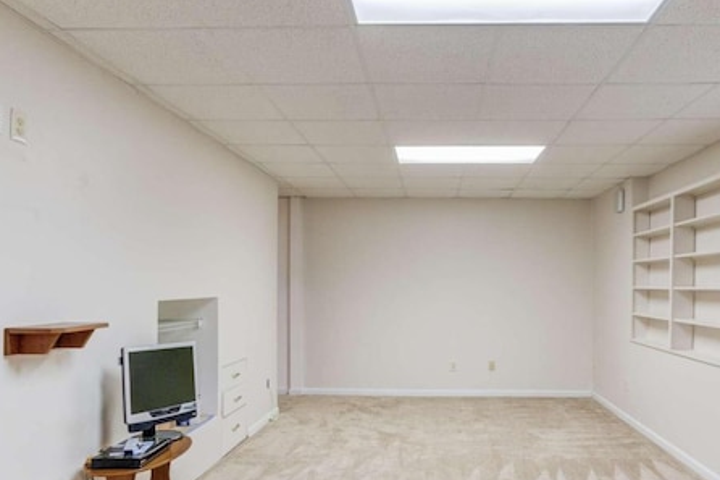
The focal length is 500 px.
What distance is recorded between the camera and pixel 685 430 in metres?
3.78

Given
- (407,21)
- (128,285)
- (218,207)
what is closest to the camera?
(407,21)

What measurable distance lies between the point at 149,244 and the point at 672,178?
439 centimetres

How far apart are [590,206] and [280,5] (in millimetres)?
5398

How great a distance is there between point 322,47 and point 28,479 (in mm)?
2313

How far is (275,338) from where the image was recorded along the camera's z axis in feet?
18.4

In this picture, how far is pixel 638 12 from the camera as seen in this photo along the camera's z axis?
2.04 meters

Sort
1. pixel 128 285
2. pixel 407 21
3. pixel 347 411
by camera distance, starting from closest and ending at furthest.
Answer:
pixel 407 21 → pixel 128 285 → pixel 347 411

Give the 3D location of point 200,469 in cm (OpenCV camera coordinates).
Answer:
(-120, 175, 385)

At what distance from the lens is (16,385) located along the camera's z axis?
2.23m

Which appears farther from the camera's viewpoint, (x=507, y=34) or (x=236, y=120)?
(x=236, y=120)

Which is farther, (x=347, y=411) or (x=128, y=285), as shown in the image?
(x=347, y=411)

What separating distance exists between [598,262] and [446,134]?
3.56m

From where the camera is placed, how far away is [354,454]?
424 centimetres

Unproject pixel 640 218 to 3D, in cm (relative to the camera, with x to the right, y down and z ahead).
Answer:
(289, -22, 492)

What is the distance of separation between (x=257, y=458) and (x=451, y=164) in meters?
3.11

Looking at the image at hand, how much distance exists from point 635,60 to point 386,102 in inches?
54.4

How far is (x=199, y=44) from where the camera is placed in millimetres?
2495

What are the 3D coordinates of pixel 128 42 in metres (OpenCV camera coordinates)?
(-1.07, -0.91, 2.53)

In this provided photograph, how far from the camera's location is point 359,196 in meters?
6.53

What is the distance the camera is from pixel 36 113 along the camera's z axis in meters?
2.43

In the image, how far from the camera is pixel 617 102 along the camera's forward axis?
9.67 ft

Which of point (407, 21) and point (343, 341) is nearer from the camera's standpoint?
point (407, 21)
